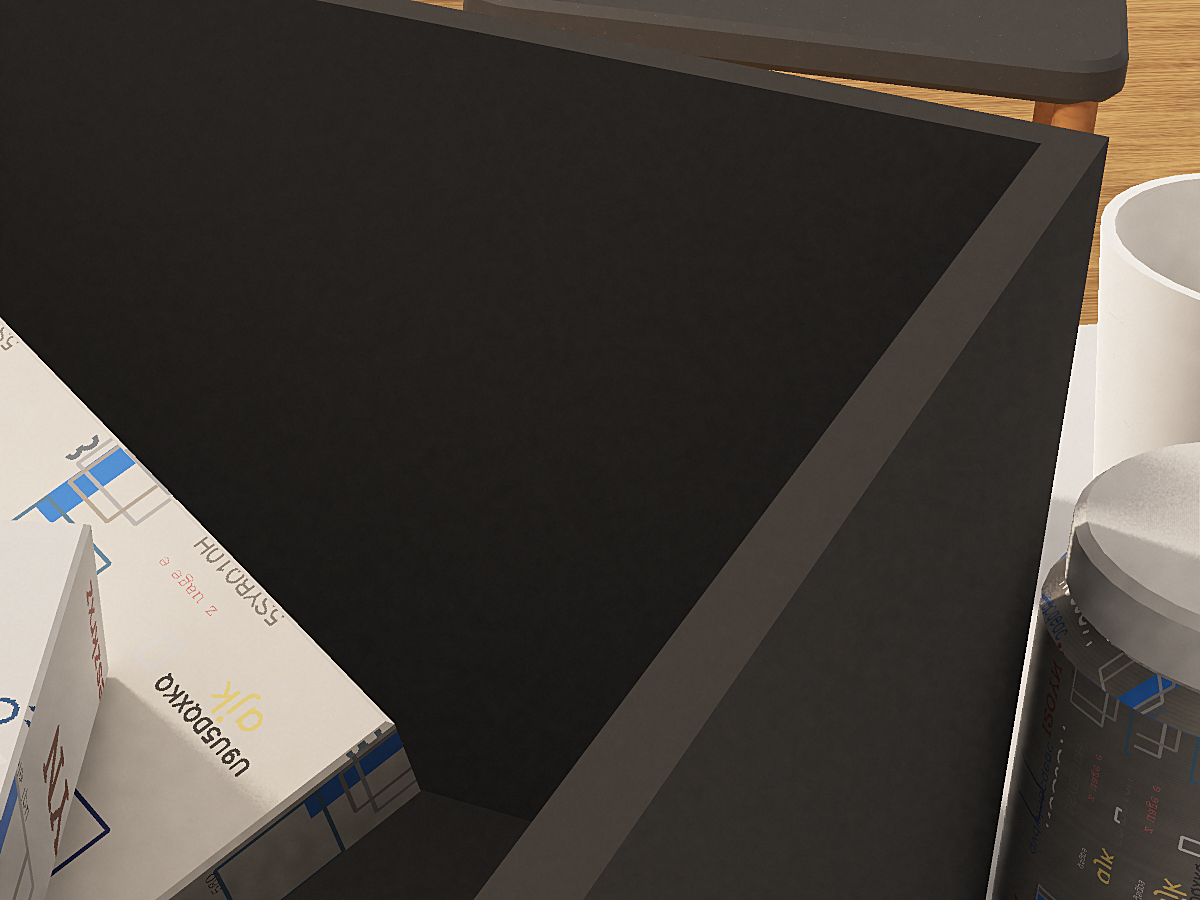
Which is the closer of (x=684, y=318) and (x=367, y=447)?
(x=684, y=318)

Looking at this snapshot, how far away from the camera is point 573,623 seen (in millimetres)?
553

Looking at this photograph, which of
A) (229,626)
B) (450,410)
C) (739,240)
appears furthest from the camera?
(450,410)

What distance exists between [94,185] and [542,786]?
151mm

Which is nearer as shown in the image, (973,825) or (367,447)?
(973,825)

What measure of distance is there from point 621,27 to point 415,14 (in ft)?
4.31

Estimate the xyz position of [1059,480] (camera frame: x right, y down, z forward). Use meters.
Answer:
(0.121, 0.008, 0.737)

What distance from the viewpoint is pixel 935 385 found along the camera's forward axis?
388mm

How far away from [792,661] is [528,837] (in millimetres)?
65

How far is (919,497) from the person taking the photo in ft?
1.29

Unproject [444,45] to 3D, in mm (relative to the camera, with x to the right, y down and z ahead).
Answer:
(-28, -74, 511)

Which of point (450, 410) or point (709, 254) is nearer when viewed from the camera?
point (709, 254)

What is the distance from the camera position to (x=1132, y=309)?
59.7 cm

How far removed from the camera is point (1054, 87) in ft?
5.86

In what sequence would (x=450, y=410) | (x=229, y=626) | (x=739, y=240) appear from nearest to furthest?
(x=229, y=626) → (x=739, y=240) → (x=450, y=410)

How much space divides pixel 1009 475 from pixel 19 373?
0.530 feet

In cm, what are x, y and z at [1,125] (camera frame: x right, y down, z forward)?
(-11.9, -6.5, 55.5)

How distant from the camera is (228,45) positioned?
0.53 m

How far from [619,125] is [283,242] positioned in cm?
7.7

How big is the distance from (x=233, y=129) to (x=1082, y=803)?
8.03 inches

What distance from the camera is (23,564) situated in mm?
369

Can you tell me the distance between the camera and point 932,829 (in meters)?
0.47

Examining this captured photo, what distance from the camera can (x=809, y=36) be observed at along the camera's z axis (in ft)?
5.90
